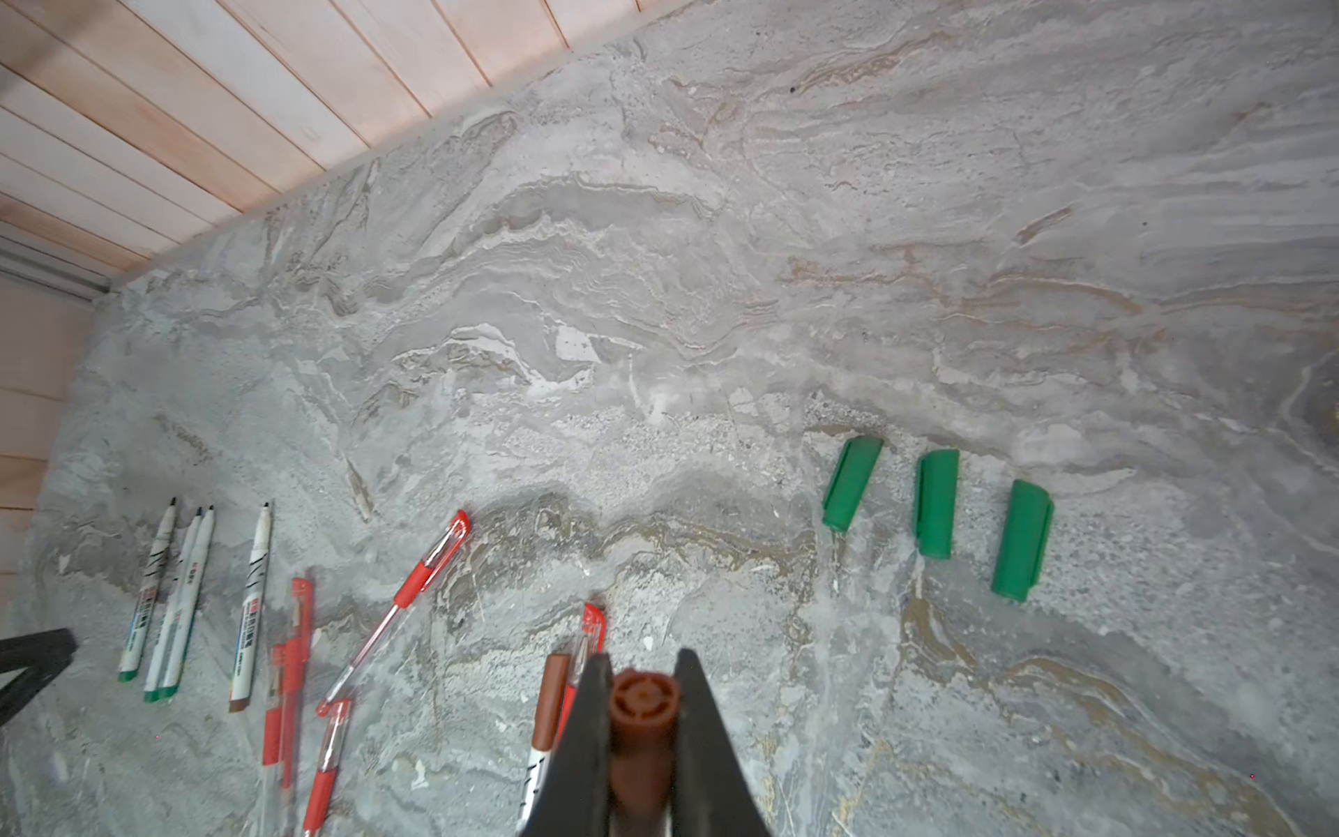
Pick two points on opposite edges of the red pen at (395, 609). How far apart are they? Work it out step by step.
Real size ~ 15.7 cm
Opposite edges: (316, 712), (468, 517)
Size in pixels = sqrt((468 - 316)**2 + (712 - 517)**2) = 247 px
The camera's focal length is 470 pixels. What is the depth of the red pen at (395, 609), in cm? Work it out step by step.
Depth = focal length * real size / size in pixels = 470 * 15.7 / 247 = 29.9 cm
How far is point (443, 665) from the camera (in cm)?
27.7
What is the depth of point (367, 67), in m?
0.397
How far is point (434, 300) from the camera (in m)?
0.355
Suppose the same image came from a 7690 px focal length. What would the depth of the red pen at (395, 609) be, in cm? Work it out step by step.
Depth = focal length * real size / size in pixels = 7690 * 15.7 / 247 = 488.8 cm
